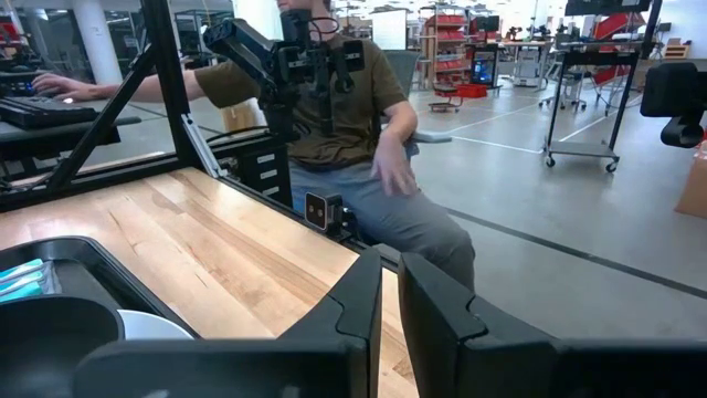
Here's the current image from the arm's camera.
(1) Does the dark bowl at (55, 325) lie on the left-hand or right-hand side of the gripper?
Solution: Left
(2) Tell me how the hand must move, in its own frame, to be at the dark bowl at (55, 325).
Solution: Left: 0.211 metres, down: 0.102 metres and forward: 0.096 metres
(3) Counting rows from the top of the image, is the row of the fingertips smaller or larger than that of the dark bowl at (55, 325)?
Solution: Smaller
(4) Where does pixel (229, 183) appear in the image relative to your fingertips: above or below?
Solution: Above
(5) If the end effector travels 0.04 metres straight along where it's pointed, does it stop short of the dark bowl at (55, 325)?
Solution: Yes
